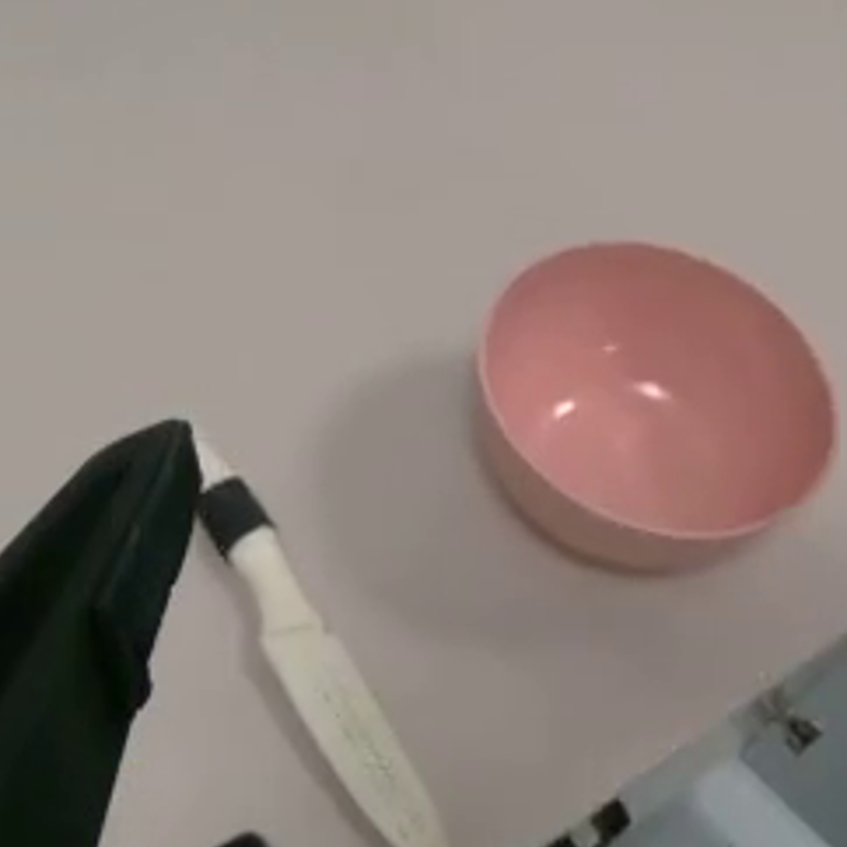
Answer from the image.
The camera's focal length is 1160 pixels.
Estimate, in the real 3D scene, the distance from the pink bowl @ (656,397) to the white knife @ (323,680). Round it. Tell me briefly.
Answer:
About 20 cm.
The pink bowl @ (656,397) and the white knife: which of them is farther from the lens? Answer in a sentence.
Answer:
The pink bowl, it's more distant.
Ignore everything else; how wide is the pink bowl @ (656,397)? Round it. Tell me briefly.
Answer:
14 cm, roughly.
